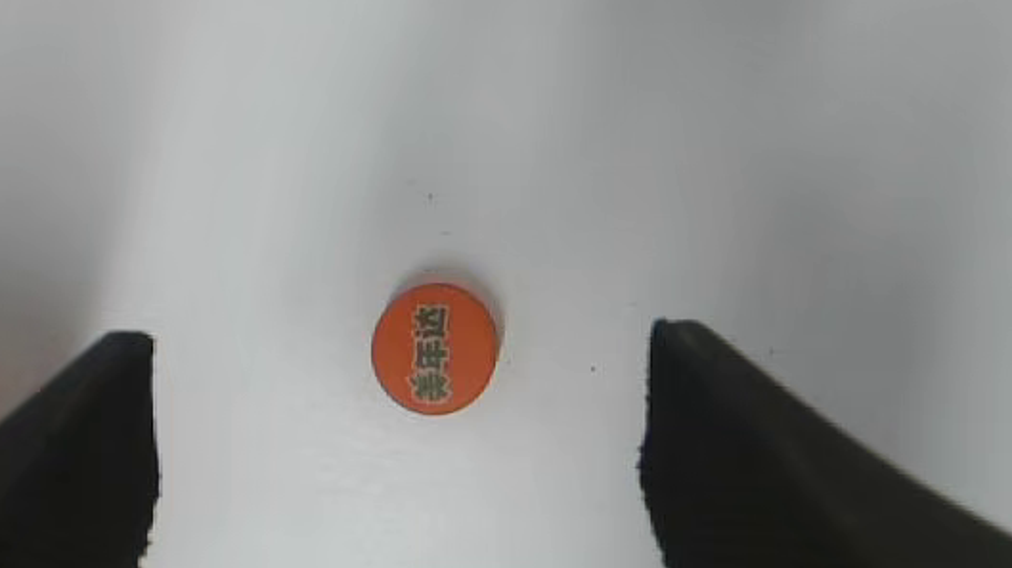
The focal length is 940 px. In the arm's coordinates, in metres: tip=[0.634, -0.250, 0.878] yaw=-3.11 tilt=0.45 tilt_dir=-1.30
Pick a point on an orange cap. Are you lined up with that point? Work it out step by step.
Orange cap: at (435, 339)
Where the gripper would land: (438, 324)
Gap right in the image ≈ 0.000 m
Gap up in the image ≈ -0.003 m
Image right, in the arm's axes = (cos(yaw), sin(yaw)) = (cos(-3.11), sin(-3.11)) = (-1.000, -0.032)
Image up, in the arm's axes = (-sin(yaw), cos(yaw)) = (0.032, -1.000)
Move = gap right × image right + gap up × image up = 0.000 × (-1.000, -0.032) + (-0.003) × (0.032, -1.000) = (0.000, 0.003) m
New position = tip + move = (0.634, -0.250) + (0.000, 0.003) = (0.634, -0.247) m
Distance to move = √(0.000² + 0.003²) = 0.003 m
Lined up (within 0.02 m)? 0.003 < 0.02, so yes
